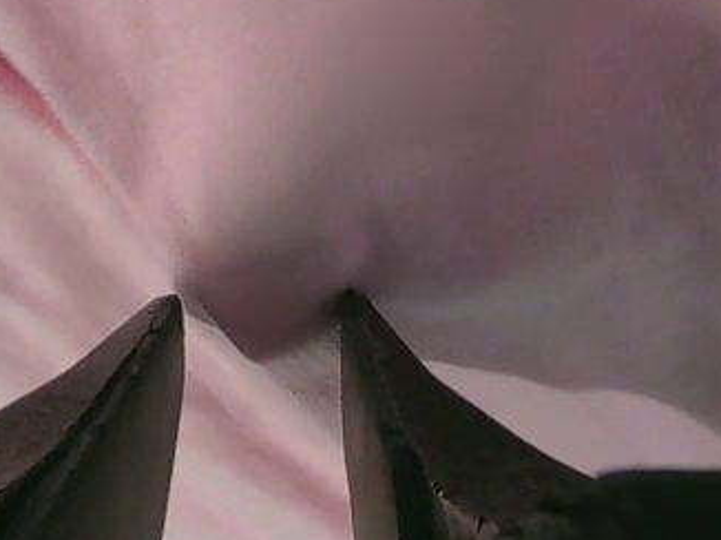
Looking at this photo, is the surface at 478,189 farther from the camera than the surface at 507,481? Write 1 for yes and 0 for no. 1
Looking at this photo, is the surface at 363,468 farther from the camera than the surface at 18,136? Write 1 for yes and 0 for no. 0
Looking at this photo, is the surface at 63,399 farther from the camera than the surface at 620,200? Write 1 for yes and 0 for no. 0
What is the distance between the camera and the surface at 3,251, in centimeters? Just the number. 15.2
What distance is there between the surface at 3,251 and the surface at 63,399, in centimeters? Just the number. 6.5
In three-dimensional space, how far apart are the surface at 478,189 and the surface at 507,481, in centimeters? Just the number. 5.8
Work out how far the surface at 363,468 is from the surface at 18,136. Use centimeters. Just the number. 7.7
